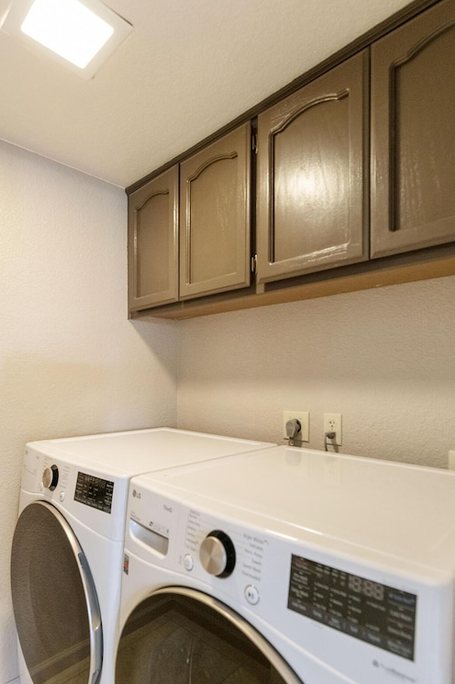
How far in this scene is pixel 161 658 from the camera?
2.26 ft

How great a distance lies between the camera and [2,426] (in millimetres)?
1371

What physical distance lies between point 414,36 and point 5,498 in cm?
189

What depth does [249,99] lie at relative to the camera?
1287 millimetres

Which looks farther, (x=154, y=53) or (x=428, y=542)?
(x=154, y=53)

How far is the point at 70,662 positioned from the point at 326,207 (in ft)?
4.67

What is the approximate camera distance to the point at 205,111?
4.39 ft

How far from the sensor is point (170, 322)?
1.99 metres

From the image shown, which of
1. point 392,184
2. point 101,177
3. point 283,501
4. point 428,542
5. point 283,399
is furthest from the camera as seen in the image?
point 101,177

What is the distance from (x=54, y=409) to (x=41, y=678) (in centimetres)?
92

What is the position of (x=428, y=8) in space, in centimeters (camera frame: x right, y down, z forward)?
(46, -76, 96)

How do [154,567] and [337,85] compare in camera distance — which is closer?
[154,567]

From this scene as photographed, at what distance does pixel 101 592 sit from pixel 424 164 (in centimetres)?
125

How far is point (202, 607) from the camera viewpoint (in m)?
0.61

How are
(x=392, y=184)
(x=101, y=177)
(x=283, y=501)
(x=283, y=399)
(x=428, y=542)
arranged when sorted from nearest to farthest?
1. (x=428, y=542)
2. (x=283, y=501)
3. (x=392, y=184)
4. (x=283, y=399)
5. (x=101, y=177)

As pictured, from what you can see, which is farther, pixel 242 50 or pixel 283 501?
pixel 242 50

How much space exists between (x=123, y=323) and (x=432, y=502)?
146cm

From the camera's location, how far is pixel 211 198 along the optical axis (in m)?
1.41

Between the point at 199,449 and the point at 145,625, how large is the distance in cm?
59

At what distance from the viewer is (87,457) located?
1.09 meters

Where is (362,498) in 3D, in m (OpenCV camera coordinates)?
(0.27, 0.32, 0.73)

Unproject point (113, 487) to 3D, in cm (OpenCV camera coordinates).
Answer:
(-28, 36, 86)

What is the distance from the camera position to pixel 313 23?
104 centimetres
